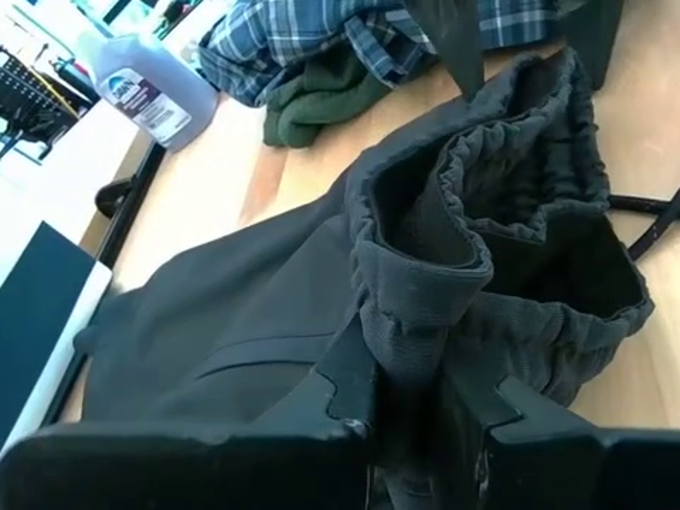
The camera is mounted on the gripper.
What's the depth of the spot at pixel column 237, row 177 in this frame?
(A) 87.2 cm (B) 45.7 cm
(B)
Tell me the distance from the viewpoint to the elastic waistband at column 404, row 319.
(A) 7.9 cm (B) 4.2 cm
(A)
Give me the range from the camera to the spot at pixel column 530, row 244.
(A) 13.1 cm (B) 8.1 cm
(A)
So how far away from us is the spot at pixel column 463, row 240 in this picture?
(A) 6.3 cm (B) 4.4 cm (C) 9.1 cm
(C)
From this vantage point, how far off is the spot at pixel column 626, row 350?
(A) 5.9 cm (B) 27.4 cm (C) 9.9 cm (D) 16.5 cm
(D)
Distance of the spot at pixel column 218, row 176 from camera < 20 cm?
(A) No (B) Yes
(A)
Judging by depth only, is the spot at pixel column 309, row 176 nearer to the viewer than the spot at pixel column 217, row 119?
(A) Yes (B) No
(A)
